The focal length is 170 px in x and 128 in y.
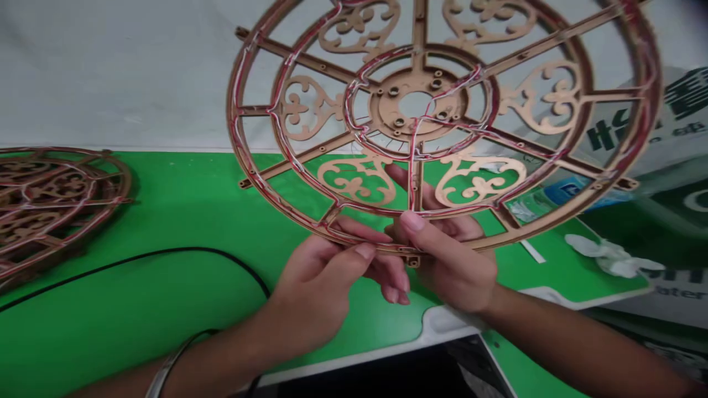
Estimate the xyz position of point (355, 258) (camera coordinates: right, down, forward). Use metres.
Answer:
(-0.001, 0.043, 0.095)

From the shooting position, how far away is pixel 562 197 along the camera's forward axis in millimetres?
247

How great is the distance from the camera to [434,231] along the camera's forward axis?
10.7cm

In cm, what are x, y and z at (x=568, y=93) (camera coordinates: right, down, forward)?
(12.7, -8.5, 10.5)

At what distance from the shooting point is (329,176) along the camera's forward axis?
4.69 inches

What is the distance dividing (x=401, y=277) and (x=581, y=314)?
0.242 meters

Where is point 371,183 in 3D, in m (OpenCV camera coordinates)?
(0.009, -0.014, 0.117)

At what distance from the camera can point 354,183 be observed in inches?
4.64

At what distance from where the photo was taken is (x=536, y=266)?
10.02 inches

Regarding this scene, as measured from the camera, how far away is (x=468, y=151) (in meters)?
0.112

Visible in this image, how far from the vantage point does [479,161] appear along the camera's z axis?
111 mm

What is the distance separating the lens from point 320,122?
4.65 inches

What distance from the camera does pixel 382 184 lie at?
116 mm
